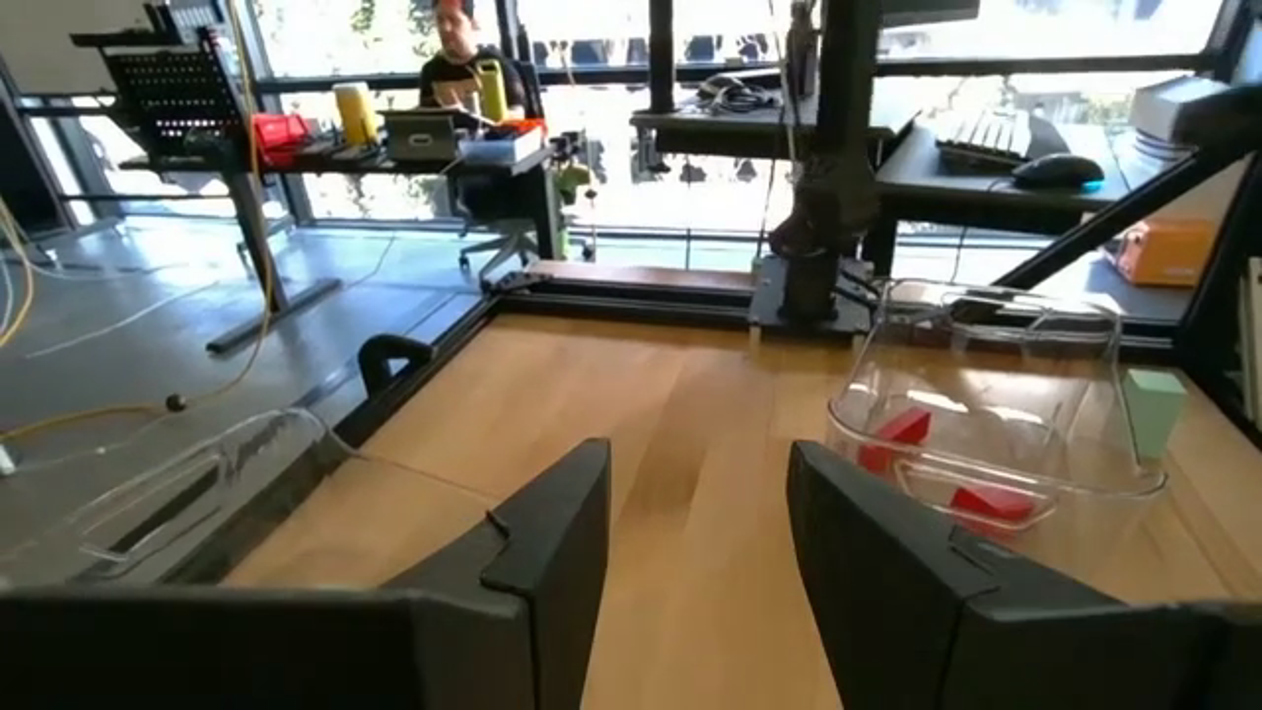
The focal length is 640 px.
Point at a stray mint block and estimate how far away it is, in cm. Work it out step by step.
Pixel: (1158, 413)
Edge pixels: (1153, 369), (1153, 460)
Span in pixels = 460 - 369 = 91 px
Actual span ≈ 7.1 cm
Depth = focal length · actual span / span in pixels = 640 · 7.1 / 91 = 49.9 cm
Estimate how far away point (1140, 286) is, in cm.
264.7
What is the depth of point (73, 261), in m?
3.713
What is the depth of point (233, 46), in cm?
208.0
